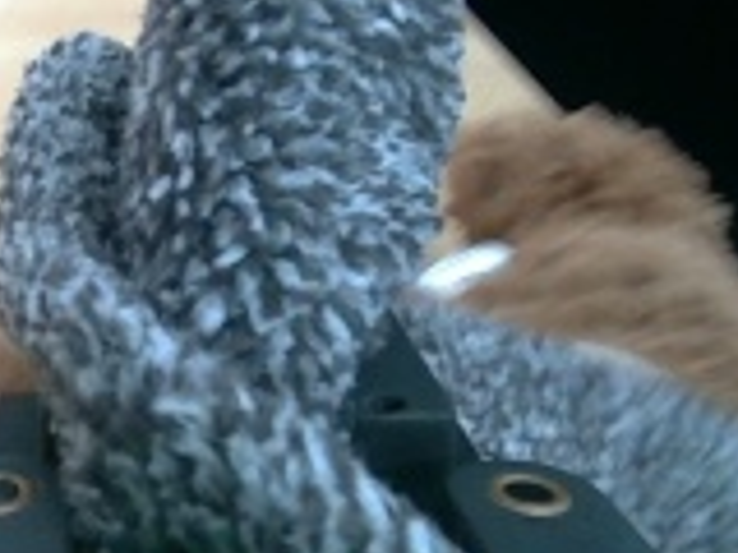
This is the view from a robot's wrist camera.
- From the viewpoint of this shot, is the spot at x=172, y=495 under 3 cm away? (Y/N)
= N
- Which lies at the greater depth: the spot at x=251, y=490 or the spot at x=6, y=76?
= spot at x=6, y=76
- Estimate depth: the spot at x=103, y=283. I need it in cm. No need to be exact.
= 8
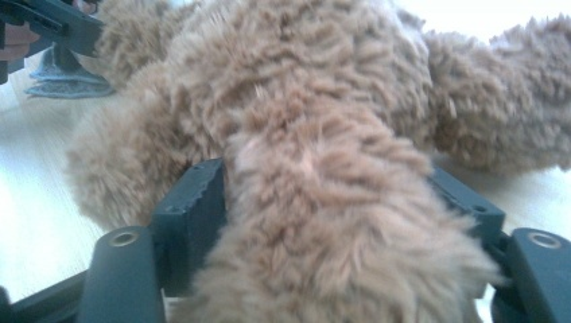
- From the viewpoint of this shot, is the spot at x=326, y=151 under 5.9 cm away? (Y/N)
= N
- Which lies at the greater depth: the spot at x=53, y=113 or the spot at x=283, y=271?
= spot at x=53, y=113
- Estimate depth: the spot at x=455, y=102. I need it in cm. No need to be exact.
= 11
